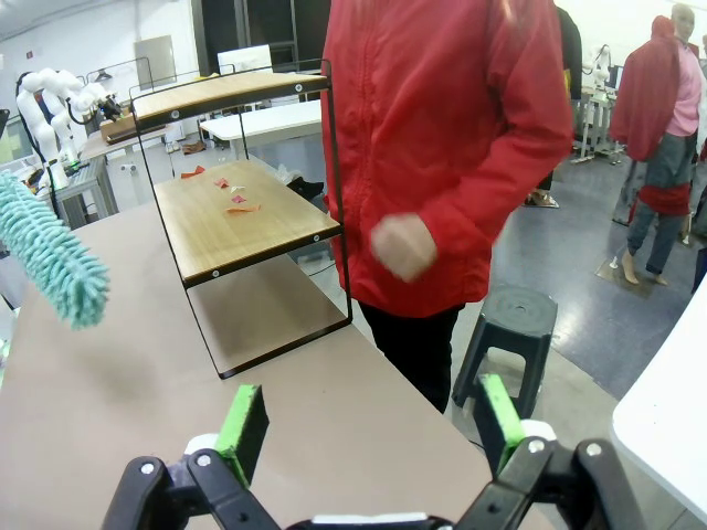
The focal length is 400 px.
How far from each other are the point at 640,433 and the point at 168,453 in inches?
22.33

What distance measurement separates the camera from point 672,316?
1.57 meters

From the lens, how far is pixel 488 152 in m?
0.49

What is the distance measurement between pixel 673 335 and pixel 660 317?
58.92 inches

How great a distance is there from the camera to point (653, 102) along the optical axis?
1389mm

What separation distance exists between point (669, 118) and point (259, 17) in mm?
7136

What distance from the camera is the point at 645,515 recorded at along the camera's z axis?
2.919 feet

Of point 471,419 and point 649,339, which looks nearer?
point 471,419

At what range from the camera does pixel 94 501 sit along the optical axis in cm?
33.4

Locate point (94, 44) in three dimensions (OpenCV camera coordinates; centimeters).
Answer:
(-384.0, -339.1, 423.7)

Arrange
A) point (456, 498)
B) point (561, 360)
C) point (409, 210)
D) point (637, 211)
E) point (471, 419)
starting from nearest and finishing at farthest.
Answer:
point (456, 498) → point (409, 210) → point (471, 419) → point (561, 360) → point (637, 211)

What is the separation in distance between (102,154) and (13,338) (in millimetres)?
1664

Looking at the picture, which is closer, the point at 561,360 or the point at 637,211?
the point at 561,360

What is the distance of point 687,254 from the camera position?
2.02m

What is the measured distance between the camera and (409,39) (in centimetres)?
44.8

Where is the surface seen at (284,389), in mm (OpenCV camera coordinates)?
(-89, 145, 484)

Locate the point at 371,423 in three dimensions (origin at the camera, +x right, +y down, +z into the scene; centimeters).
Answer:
(1.9, 17.0, 43.3)

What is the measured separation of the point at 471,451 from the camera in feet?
1.28

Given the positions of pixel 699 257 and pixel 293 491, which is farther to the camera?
pixel 699 257

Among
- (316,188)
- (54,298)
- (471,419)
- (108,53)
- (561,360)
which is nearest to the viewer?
(54,298)

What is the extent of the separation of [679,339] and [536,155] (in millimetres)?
395

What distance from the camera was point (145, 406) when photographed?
45.8 cm

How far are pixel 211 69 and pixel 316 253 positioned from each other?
5.44m
